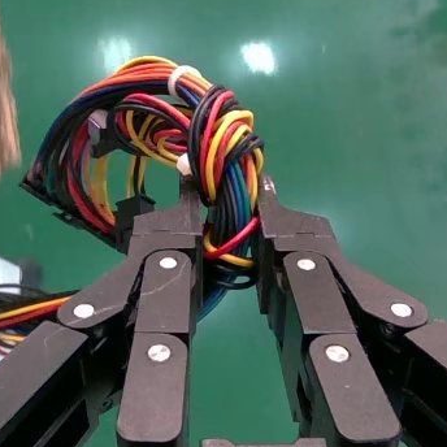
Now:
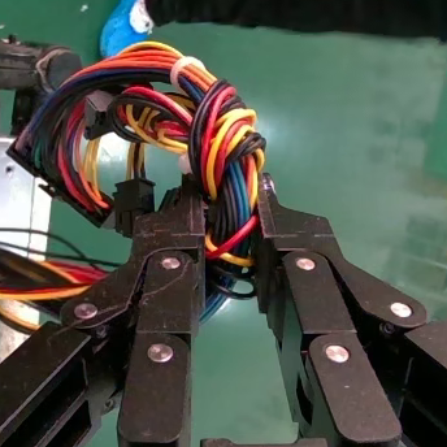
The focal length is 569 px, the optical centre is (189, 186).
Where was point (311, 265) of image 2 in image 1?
on the gripper
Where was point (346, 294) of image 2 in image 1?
on the gripper
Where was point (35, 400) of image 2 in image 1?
on the gripper
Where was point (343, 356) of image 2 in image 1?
on the gripper
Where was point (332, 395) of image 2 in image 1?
on the gripper
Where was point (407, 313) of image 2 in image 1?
on the gripper
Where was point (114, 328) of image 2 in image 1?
on the gripper
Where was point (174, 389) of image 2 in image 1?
on the gripper
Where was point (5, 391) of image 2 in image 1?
on the gripper
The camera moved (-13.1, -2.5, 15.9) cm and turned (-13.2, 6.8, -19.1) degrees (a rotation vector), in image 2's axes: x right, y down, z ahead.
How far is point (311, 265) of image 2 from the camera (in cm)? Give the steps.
In image 1: it moves with the camera, so can't triangulate
Depth by eye: about 11.2 cm
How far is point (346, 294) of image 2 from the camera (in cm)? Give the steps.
In image 1: it moves with the camera, so can't triangulate
Depth by eye: about 10.7 cm
